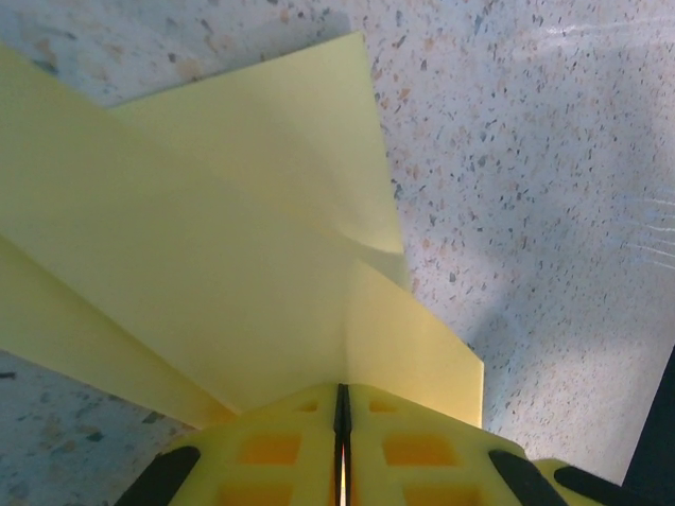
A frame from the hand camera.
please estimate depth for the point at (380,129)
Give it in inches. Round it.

About 3 inches from the camera.

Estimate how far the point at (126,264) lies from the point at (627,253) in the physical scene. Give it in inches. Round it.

11 inches or so.

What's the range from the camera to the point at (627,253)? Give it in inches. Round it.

The camera is 10 inches from the point at (627,253).

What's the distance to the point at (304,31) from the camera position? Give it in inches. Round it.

About 3 inches.

